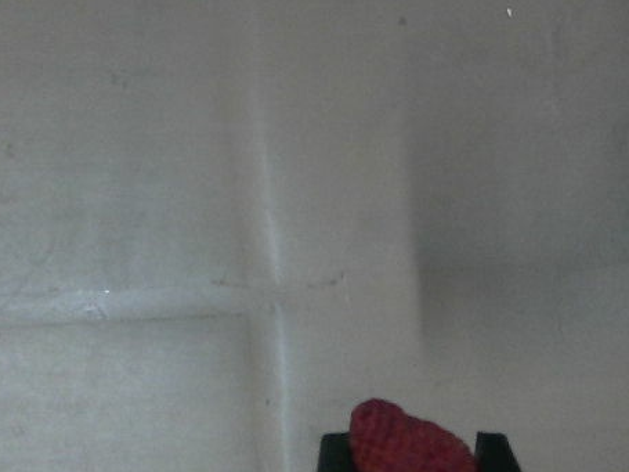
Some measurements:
Operator: Could you estimate how far the surface at x=249, y=251 is from the camera?
Robot: Around 7.7 inches.
Operator: i need the depth for the surface at x=355, y=276
Robot: Around 7.7 inches.
Operator: Give me the range from the camera to the surface at x=498, y=338.
Robot: Around 7.8 inches.
Operator: How far is the surface at x=239, y=194 from me, looking through this camera?
Robot: Around 7.6 inches.
Operator: What's the spatial distance between the surface at x=498, y=338 and the surface at x=349, y=374?
Robot: Around 1.9 inches.
Operator: How far away does the surface at x=349, y=374 sit from the point where this was shot?
Robot: Around 8.0 inches.
Operator: the depth at the surface at x=181, y=51?
Robot: Around 7.3 inches.
